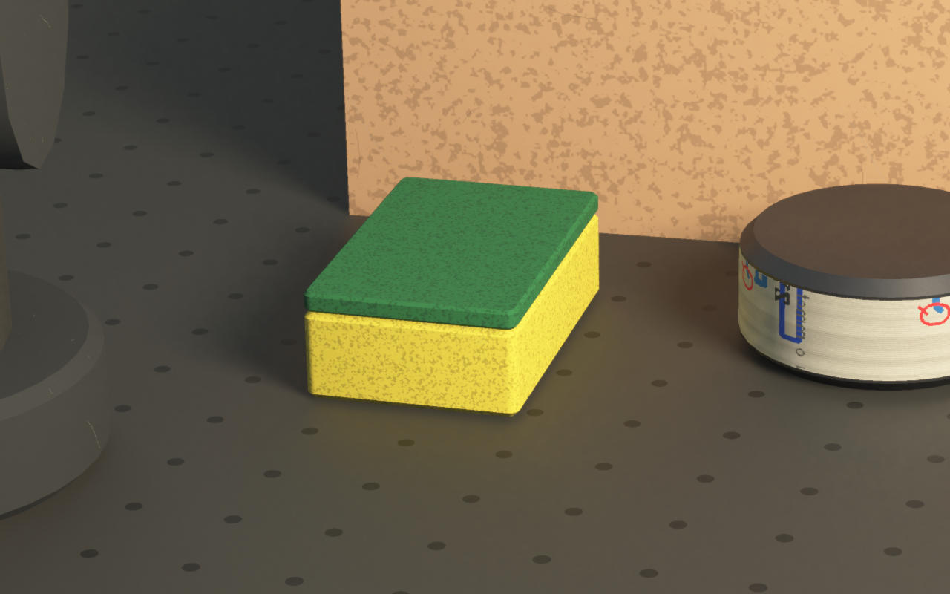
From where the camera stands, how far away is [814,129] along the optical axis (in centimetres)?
105.0

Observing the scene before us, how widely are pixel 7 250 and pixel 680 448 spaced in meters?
0.264

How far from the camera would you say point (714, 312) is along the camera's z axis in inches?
40.09

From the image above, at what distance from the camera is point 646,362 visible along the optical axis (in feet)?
3.231

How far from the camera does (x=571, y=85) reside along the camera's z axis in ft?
3.493

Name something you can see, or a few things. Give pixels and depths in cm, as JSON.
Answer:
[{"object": "sponge", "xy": [453, 296], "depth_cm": 94.8}]

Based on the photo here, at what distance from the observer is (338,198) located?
1.116 meters

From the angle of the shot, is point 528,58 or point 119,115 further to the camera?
point 119,115

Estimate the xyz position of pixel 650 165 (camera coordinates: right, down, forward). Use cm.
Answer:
(5.7, -4.2, 106.8)

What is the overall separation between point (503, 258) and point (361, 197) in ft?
0.440

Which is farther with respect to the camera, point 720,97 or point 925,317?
point 720,97

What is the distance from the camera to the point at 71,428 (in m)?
0.906

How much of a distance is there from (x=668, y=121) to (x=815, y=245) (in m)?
0.104

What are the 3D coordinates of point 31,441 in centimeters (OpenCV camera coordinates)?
(-11.9, 3.9, 89.3)

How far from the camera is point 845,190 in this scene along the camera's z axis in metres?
1.015

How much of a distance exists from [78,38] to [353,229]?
236 mm

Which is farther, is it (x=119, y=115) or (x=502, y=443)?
(x=119, y=115)

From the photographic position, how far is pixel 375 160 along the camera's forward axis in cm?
109.2
